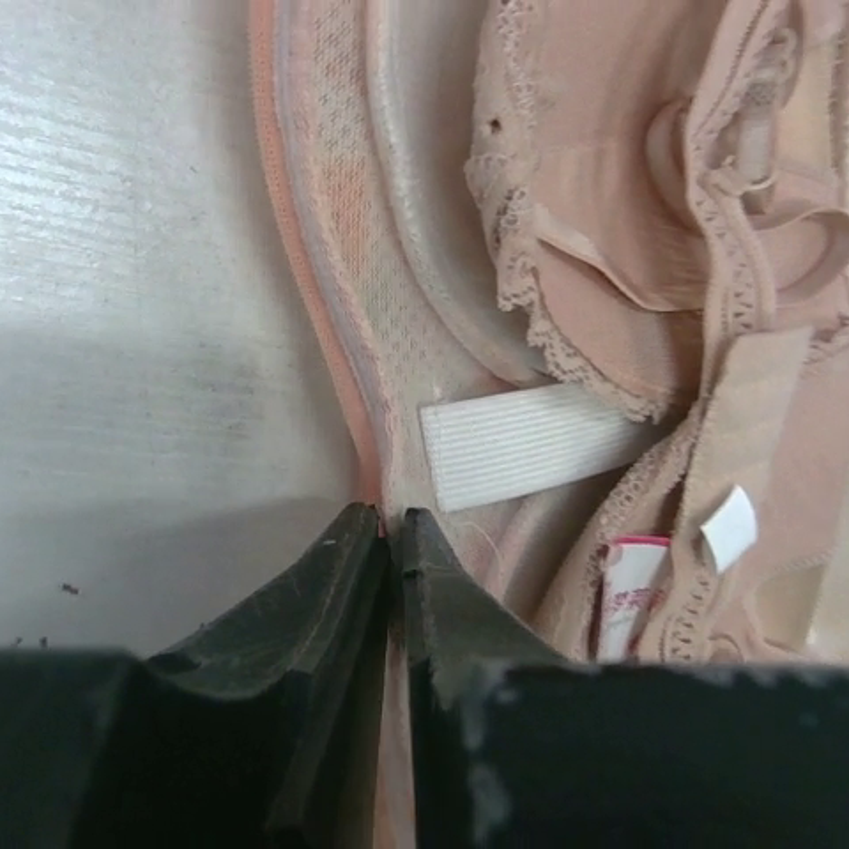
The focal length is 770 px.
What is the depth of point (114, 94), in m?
0.14
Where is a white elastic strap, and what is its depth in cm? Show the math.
Position in the image: (517, 443)
Opposite edges: (531, 390), (551, 487)
Apparent span = √((551 - 531)² + (487 - 390)²) = 99 px
Physical span ≈ 2.2 cm
Depth = focal length × physical span / apparent span = 770 × 2.2 / 99 = 17.1 cm
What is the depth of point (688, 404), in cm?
17.3
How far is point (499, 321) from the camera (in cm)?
16.5
